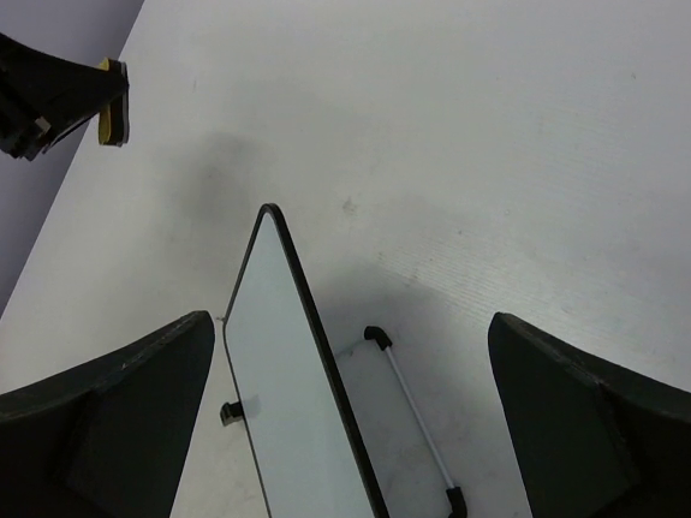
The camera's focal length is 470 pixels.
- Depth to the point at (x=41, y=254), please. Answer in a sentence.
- Seen from the camera, the point at (x=41, y=254) lies at a depth of 67.3 centimetres.
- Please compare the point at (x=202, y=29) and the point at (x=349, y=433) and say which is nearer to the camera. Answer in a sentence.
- Depth-wise, of the point at (x=202, y=29) and the point at (x=349, y=433), the nearer is the point at (x=349, y=433).
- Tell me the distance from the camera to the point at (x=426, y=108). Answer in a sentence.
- The camera is separated from the point at (x=426, y=108) by 41.4 centimetres.
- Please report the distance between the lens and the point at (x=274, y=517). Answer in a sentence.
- The point at (x=274, y=517) has a depth from the camera of 35.6 centimetres.
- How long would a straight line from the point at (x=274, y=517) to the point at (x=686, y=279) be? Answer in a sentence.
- The point at (x=686, y=279) lies at a distance from the point at (x=274, y=517) of about 33.0 centimetres.
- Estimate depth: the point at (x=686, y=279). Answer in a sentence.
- From the lens, the point at (x=686, y=279) is about 29.0 centimetres away.
